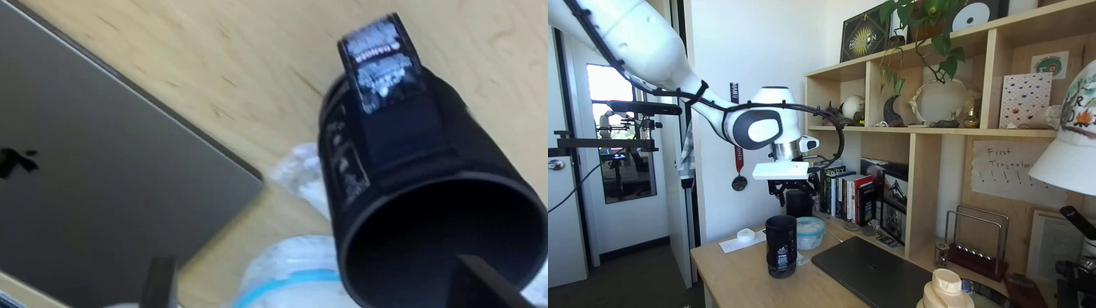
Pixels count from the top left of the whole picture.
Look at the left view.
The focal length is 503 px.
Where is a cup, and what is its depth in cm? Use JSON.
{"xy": [390, 139], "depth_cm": 25.7}
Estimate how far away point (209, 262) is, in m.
0.505
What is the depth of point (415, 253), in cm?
32.0
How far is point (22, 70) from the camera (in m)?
0.387
